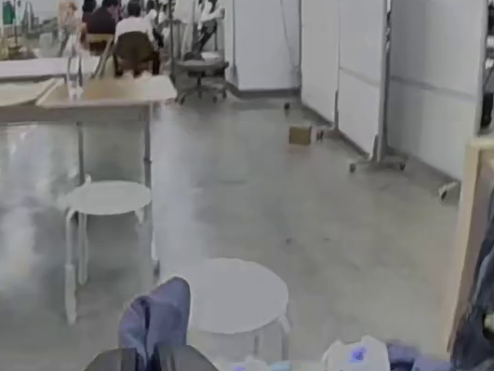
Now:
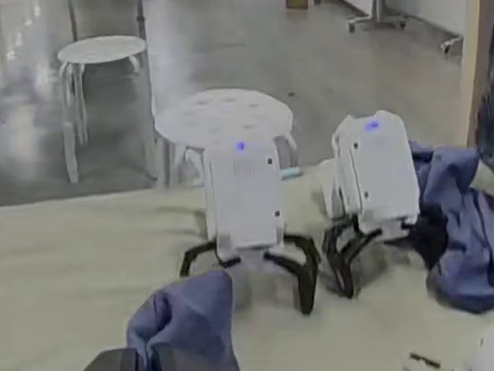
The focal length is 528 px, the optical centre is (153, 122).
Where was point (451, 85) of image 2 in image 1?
[445, 241]
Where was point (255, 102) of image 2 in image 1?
[252, 276]
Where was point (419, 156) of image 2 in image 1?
[399, 363]
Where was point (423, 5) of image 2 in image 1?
[423, 147]
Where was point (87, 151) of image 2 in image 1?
[86, 290]
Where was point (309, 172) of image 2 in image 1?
[298, 369]
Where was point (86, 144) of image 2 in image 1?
[85, 283]
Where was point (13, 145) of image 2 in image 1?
[12, 271]
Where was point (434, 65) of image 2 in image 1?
[431, 211]
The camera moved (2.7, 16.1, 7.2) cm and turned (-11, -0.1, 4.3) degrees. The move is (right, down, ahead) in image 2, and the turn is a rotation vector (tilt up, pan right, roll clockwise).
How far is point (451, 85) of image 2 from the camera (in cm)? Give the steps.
Same point in image 1: (445, 241)
Lens distortion: too large to triangulate
Depth ≈ 235.3 cm
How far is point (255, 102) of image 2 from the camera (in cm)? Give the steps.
Same point in image 1: (252, 276)
Lens distortion: too large to triangulate
Depth ≈ 122.9 cm
